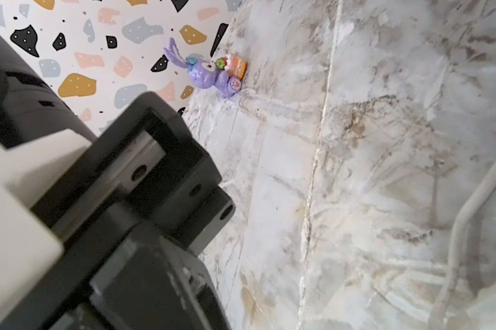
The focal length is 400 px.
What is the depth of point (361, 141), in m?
0.253
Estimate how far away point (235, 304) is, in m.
0.329
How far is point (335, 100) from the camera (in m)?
0.290
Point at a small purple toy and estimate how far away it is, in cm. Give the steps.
Position in the image: (221, 72)
Endpoints: (169, 60), (242, 80)
Size in pixels = √((242 − 169)² + (80 − 60)²) = 76 px
Real size ≈ 8.2 cm
Distance = focal length × real size / size in pixels = 400 × 8.2 / 76 = 43.2 cm
